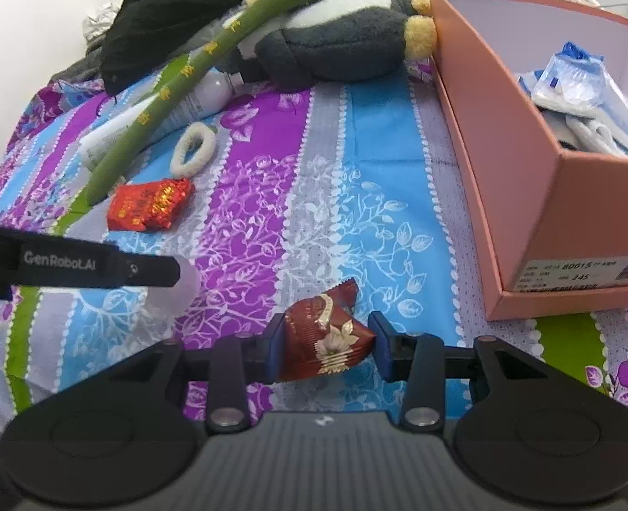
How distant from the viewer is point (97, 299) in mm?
244

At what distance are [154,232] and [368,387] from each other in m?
0.23

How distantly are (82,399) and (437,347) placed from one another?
9.1 centimetres

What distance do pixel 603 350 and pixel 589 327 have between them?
0.02m

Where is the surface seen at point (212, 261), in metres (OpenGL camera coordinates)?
(-0.077, -0.005, -0.247)

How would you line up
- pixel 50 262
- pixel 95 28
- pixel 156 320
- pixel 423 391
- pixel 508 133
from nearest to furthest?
pixel 423 391 → pixel 50 262 → pixel 508 133 → pixel 156 320 → pixel 95 28

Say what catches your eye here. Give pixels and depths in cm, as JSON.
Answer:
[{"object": "pink box", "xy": [491, 143], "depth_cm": 16.0}, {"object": "dark red wrapped snack", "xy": [327, 334], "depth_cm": 12.8}]

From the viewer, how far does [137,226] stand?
0.943 ft

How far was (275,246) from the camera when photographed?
241 millimetres

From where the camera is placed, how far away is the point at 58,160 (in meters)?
0.44

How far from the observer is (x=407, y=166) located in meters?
0.26

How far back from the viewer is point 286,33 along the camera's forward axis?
0.33 metres

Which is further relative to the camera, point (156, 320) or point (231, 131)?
point (231, 131)

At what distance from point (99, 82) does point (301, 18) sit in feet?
1.89

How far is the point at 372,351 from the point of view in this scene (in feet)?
0.42

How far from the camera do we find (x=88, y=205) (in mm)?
342

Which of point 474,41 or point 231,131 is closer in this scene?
point 474,41

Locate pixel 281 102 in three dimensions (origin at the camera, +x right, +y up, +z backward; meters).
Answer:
(-0.039, 0.180, -0.365)
